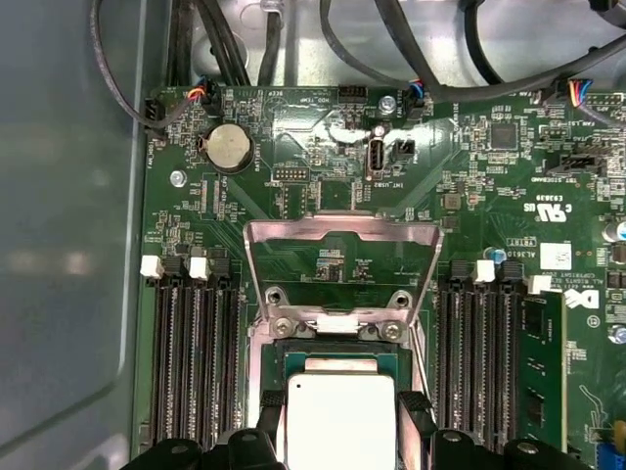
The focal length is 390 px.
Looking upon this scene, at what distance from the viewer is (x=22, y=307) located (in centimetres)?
11.3

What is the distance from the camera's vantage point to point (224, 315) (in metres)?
0.171

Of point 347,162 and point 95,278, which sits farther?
point 347,162

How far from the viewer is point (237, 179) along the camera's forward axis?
0.176 m

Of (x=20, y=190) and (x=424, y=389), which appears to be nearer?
(x=20, y=190)

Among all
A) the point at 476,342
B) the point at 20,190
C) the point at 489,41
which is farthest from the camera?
the point at 489,41

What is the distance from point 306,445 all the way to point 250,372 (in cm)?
4.0

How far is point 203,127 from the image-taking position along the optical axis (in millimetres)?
179

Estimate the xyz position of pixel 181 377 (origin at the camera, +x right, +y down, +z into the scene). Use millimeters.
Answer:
(-58, 61, 170)

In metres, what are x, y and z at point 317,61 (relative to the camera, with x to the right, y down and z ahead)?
(0.002, -0.089, 0.192)

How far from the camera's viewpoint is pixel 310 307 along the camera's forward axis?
169 millimetres

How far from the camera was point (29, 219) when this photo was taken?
0.378 feet

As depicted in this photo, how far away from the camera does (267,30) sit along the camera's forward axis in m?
0.196

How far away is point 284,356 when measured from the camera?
15.6cm

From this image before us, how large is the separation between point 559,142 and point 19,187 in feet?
0.675

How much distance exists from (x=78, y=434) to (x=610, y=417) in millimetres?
213

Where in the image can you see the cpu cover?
(337, 232)

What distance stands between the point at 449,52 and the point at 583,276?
4.78 inches
